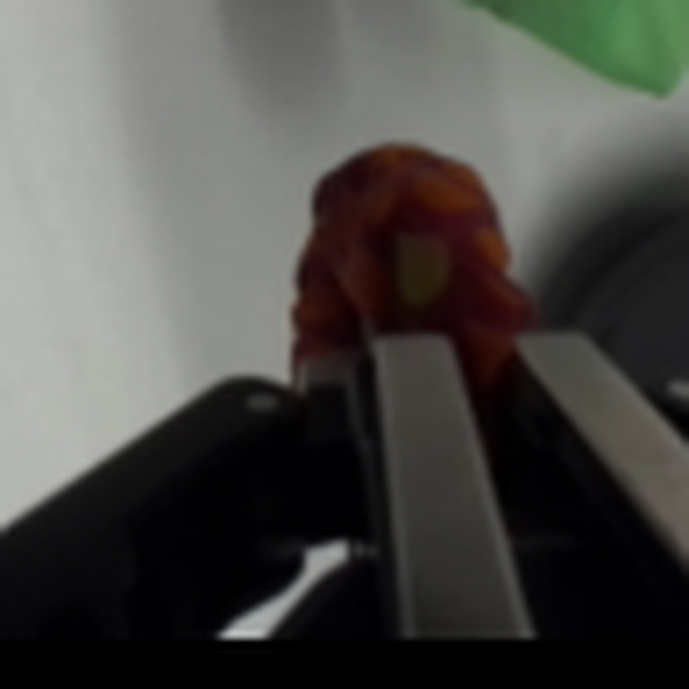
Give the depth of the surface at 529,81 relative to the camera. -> 32.8 cm.
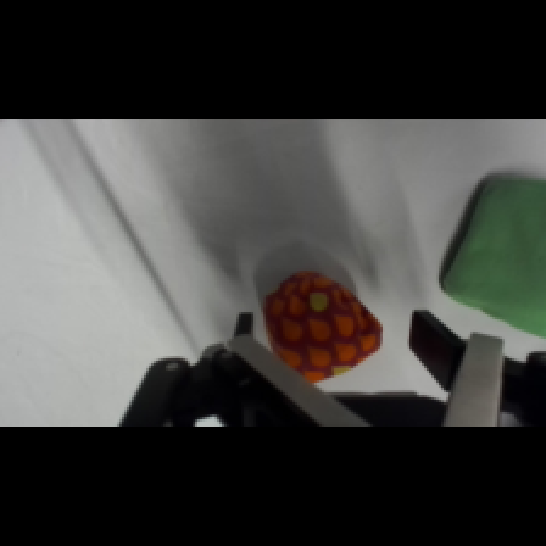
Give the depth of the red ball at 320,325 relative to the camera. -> 15.4 cm.
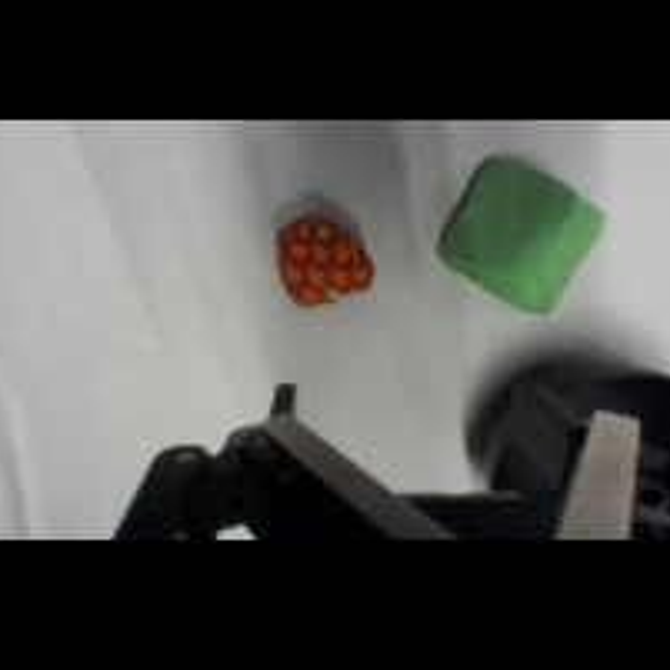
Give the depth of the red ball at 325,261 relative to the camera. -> 25.6 cm.
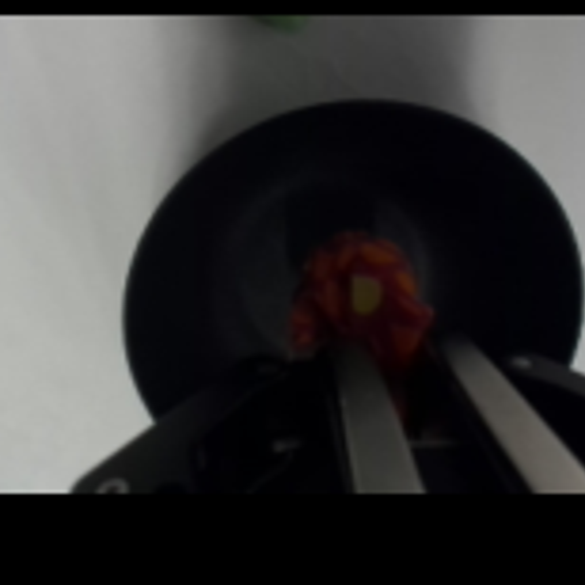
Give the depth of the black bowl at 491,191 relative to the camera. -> 18.2 cm.
